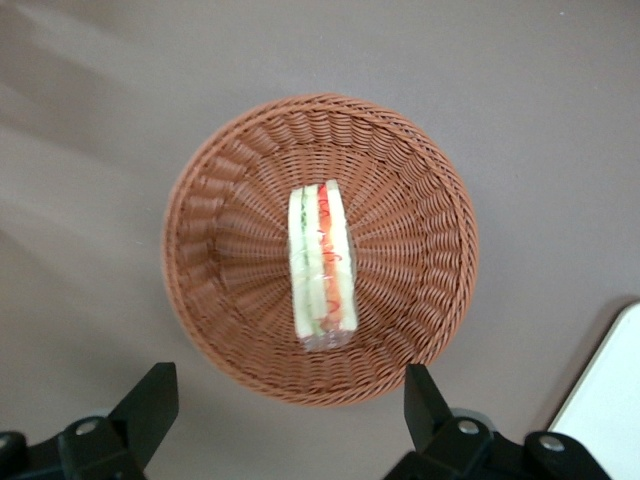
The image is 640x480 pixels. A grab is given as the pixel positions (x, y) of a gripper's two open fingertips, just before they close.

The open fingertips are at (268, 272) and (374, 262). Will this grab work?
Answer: Yes

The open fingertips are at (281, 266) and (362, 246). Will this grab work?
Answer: Yes

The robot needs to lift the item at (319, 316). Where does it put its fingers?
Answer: [[278, 266], [363, 254]]

